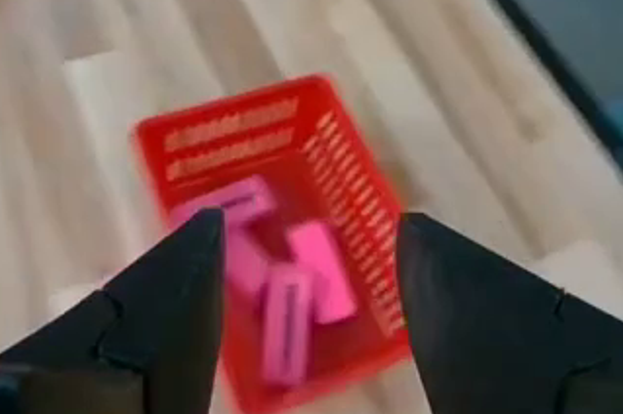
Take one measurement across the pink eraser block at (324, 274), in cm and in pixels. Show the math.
True span ≈ 5.4 cm
Edge pixels: (305, 224), (341, 319)
Apparent span = √((341 - 305)² + (319 - 224)²) = 102 px
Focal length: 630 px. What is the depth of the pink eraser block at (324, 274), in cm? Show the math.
Depth = focal length × true span / apparent span = 630 × 5.4 / 102 = 33.4 cm
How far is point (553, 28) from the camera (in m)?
1.742
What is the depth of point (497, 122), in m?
0.427
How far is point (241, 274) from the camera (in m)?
0.334
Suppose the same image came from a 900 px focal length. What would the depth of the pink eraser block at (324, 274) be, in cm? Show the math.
Depth = focal length × true span / apparent span = 900 × 5.4 / 102 = 47.6 cm
